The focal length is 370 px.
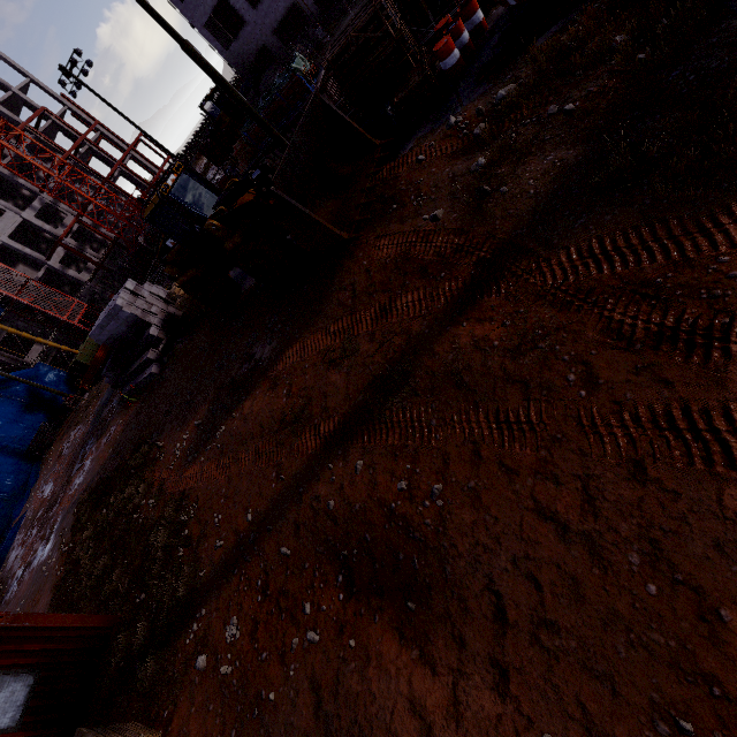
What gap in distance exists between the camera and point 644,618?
133 inches

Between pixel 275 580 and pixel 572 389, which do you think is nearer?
pixel 572 389

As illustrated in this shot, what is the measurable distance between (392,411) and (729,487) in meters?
4.30

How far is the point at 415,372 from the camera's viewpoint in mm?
6566

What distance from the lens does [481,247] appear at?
6.91 meters

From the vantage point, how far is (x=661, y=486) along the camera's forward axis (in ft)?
12.1

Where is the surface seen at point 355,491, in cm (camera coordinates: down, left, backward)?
(209, 23, -629)

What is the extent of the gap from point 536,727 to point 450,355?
449cm

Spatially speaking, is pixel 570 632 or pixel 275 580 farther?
pixel 275 580

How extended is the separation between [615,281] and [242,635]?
840 cm

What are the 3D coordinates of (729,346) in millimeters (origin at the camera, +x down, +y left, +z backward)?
(-232, -3724, -3801)

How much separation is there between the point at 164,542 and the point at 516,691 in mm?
9363

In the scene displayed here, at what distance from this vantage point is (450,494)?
515cm

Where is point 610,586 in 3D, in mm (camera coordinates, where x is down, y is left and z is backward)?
(2140, -2377, -3613)

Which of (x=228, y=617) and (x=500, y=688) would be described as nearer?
(x=500, y=688)

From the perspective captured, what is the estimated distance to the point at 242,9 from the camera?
97.6 feet

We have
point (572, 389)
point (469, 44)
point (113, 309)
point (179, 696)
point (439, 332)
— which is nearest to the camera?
point (572, 389)

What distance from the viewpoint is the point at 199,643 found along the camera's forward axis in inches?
289

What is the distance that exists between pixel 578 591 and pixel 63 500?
25.6m

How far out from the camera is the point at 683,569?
3340 millimetres

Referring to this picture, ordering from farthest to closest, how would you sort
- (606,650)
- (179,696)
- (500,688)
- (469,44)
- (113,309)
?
(113,309) → (469,44) → (179,696) → (500,688) → (606,650)

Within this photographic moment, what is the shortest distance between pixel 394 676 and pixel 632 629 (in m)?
2.75

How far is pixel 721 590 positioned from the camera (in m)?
3.14
